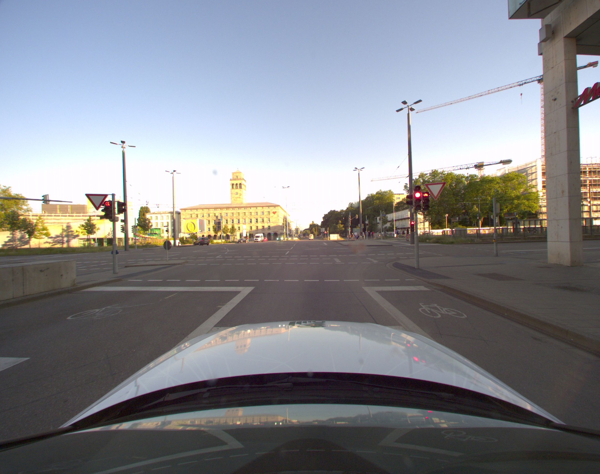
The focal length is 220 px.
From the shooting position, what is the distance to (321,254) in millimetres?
17610

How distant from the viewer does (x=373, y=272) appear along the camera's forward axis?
30.5 feet

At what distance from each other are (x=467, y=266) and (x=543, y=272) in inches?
90.7

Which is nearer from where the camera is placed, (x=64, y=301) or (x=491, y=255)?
(x=64, y=301)

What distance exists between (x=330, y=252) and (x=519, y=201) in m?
69.7

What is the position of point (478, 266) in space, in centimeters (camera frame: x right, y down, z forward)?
(757, 132, 978)

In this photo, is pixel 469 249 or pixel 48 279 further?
pixel 469 249

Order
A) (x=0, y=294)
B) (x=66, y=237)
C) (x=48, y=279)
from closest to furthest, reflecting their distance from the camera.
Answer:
(x=0, y=294) < (x=48, y=279) < (x=66, y=237)

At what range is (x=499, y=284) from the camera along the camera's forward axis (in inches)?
256

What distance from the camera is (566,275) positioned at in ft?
24.5

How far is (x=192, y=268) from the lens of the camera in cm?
1115

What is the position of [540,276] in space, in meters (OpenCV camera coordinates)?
(7.83, 1.33, 7.44)

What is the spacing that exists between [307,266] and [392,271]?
3.98 metres

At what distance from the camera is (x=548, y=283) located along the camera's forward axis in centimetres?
656

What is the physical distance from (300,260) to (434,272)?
7.17m

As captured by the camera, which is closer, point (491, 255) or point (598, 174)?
point (491, 255)

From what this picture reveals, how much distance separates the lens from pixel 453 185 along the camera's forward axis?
7444 cm

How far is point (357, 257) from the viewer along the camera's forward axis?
1474cm

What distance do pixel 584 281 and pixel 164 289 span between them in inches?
489

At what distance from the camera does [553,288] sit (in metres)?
5.90

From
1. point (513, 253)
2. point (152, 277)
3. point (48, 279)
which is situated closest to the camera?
point (48, 279)

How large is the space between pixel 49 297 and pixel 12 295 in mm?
599

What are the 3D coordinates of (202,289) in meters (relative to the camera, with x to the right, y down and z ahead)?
(-2.96, 1.55, 6.54)
